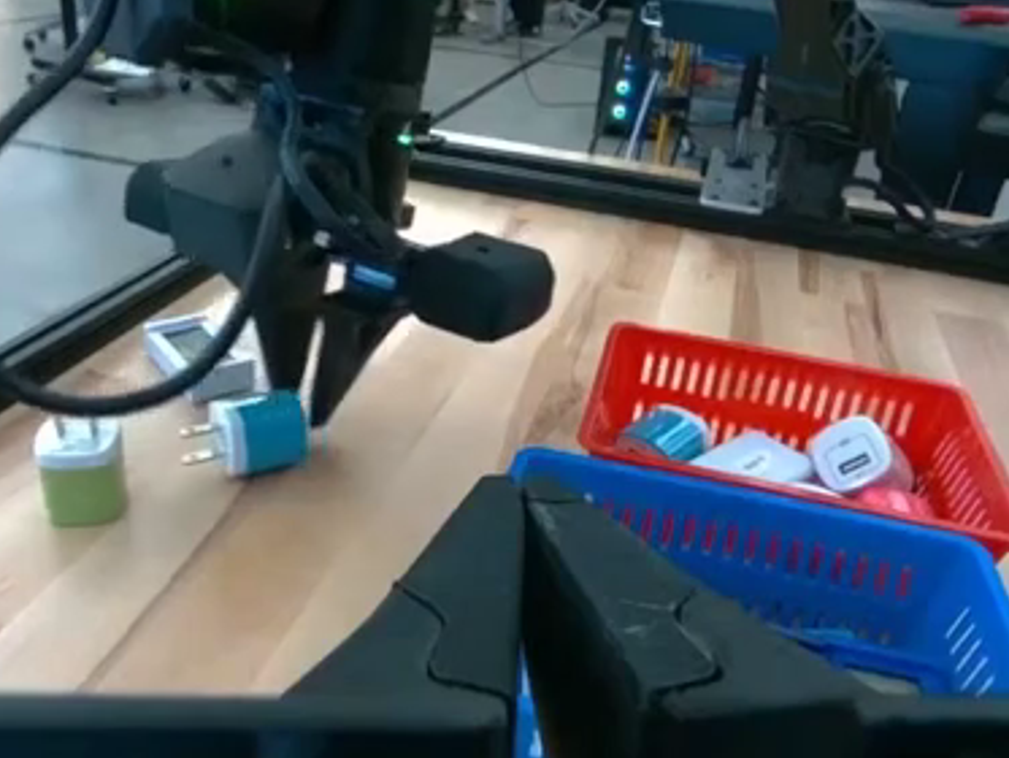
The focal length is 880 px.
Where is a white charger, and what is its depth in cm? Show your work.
Location: (858, 458)
Edge pixels: (857, 415), (863, 488)
Span in the image = √((863 - 857)² + (488 - 415)²) = 73 px
True span ≈ 3.0 cm
Depth = focal length · true span / span in the image = 880 · 3.0 / 73 = 36.2 cm
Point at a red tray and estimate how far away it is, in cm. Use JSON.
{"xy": [745, 385], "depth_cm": 39.3}
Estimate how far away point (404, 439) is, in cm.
40.9
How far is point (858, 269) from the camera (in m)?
0.654
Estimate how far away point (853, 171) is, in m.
0.678
